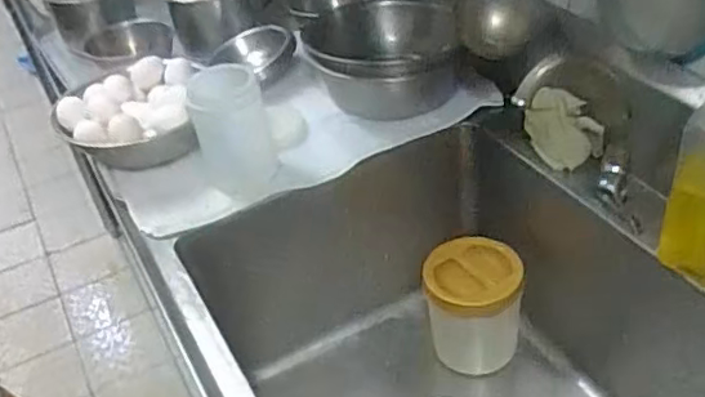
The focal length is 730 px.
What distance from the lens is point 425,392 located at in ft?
3.597

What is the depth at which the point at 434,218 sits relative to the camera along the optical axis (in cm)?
115.4

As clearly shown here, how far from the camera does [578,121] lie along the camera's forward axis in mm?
939

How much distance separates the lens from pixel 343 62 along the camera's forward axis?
3.420 feet

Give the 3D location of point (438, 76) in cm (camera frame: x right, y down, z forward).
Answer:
(12.4, -17.3, 104.5)

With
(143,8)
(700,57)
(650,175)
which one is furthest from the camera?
(143,8)

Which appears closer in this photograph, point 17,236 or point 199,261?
point 199,261

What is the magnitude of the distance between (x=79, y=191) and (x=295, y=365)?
1.705 meters

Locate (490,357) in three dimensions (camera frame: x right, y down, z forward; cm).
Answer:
(20.8, 24.0, 107.9)

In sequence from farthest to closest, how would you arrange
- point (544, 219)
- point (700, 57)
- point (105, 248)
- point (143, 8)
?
point (105, 248), point (143, 8), point (544, 219), point (700, 57)

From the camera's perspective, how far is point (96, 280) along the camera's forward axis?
2.242m

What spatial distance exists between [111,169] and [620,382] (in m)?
0.805

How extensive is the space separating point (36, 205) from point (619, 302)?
2.165 meters

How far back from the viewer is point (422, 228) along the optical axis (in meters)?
1.166

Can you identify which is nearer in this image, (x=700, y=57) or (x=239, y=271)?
(x=700, y=57)

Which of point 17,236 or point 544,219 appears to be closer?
point 544,219

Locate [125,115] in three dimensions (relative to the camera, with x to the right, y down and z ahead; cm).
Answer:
(-30.6, -11.2, 102.1)

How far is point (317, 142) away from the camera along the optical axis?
107.6cm

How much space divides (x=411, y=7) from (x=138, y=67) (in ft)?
1.422

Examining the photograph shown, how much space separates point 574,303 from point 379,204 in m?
0.340

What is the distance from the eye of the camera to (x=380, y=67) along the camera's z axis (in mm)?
1006

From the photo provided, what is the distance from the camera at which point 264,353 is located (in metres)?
1.096

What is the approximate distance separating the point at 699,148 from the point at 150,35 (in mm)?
990
